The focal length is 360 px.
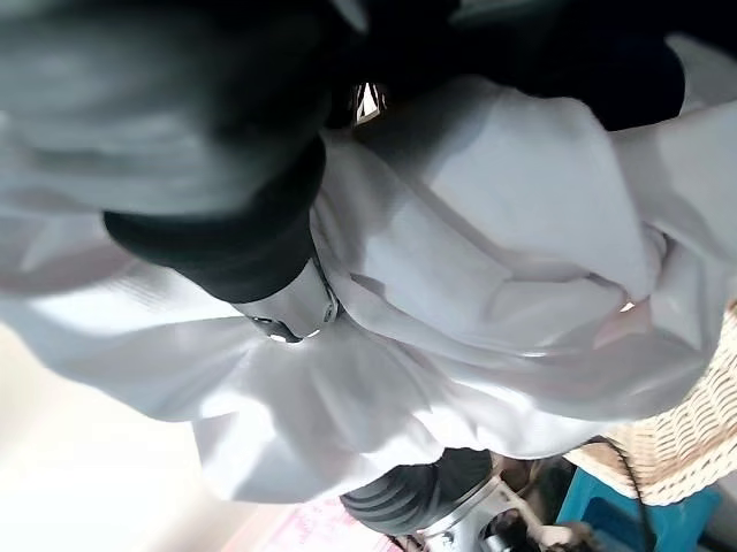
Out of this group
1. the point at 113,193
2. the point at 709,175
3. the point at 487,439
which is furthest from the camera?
the point at 487,439

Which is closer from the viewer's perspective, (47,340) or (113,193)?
(113,193)

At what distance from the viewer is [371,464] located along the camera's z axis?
4.77 inches

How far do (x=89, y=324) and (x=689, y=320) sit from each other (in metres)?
0.16

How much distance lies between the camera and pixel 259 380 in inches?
4.33

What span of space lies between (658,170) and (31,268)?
0.16 metres

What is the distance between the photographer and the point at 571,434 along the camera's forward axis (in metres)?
0.13

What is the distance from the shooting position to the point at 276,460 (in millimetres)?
115

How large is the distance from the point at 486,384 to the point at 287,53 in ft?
0.31

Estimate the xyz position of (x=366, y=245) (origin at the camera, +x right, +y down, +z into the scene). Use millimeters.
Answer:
(4, -11, 85)

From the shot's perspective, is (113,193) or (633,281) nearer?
(113,193)

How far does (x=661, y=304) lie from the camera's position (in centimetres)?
10.0

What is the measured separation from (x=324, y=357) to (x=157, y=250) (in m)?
0.06

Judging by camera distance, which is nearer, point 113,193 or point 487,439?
point 113,193

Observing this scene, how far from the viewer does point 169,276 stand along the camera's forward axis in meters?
0.09

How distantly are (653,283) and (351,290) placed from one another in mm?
80

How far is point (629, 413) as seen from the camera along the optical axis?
0.346 ft

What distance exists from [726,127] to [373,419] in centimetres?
12.1

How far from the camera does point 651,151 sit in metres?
0.09

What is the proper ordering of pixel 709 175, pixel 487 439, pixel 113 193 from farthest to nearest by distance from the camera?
1. pixel 487 439
2. pixel 709 175
3. pixel 113 193

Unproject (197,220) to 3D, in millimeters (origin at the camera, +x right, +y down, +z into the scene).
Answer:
(-29, -14, 70)

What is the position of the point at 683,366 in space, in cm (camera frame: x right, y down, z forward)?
(9.2, 2.0, 10.1)

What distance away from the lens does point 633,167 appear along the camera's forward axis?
0.09m
